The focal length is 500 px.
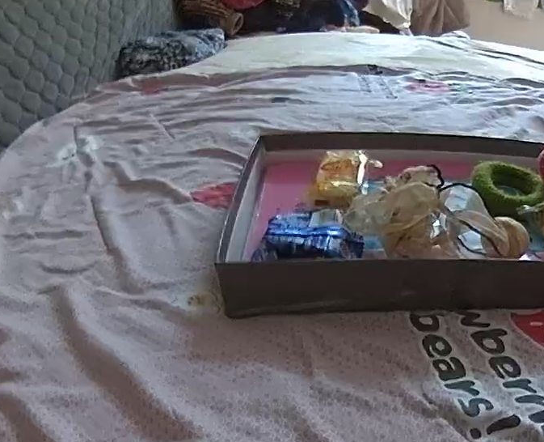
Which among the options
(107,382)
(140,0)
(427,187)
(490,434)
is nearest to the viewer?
(490,434)

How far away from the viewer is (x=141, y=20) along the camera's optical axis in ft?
4.399

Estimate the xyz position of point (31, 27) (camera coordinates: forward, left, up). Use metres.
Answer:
(0.856, 0.473, 0.409)

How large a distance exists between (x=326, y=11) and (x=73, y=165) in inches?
59.58

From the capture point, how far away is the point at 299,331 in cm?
27.3

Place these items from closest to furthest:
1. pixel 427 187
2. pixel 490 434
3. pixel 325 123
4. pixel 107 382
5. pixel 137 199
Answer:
pixel 490 434 → pixel 107 382 → pixel 427 187 → pixel 137 199 → pixel 325 123

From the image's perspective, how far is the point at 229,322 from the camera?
0.284 m

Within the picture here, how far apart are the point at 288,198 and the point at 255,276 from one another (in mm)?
143

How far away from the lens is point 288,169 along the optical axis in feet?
1.526

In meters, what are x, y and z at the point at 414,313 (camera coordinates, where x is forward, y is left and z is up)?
(0.279, -0.083, -0.053)

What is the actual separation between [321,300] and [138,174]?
0.932ft

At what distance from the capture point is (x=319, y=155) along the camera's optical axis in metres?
0.477

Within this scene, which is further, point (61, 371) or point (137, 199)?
point (137, 199)

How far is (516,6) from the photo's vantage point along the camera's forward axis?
2.342 m

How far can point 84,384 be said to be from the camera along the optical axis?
24.0cm

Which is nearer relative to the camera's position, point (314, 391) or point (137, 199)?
point (314, 391)

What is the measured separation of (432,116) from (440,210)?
0.321 meters

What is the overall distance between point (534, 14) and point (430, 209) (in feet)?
8.901

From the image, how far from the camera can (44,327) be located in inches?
11.35

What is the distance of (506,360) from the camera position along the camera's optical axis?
235 millimetres

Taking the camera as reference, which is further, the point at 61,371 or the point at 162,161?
the point at 162,161

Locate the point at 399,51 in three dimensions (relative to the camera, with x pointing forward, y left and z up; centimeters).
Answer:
(121.2, -30.1, 45.0)

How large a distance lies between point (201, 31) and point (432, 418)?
1.424 metres
